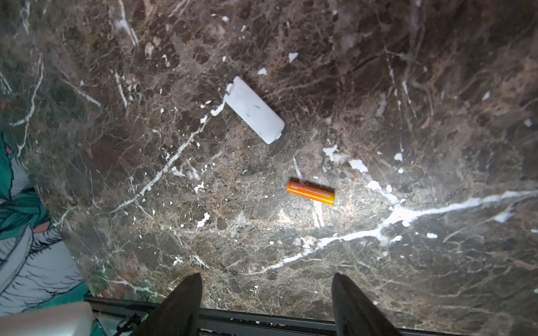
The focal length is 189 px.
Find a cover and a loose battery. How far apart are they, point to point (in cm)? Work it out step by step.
Cover: pixel (254, 110), depth ≈ 17.2 cm
Loose battery: pixel (310, 193), depth ≈ 17.1 cm
Gap in the image plane ≈ 8.7 cm
Depth gap = 17.2 - 17.1 = 0.1 cm
Total distance = sqrt(gap in the image plane^2 + depth gap^2) = sqrt(8.7^2 + 0.1^2) = 8.7 cm
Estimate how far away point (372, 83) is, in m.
0.139
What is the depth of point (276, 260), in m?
0.218
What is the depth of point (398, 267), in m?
0.167
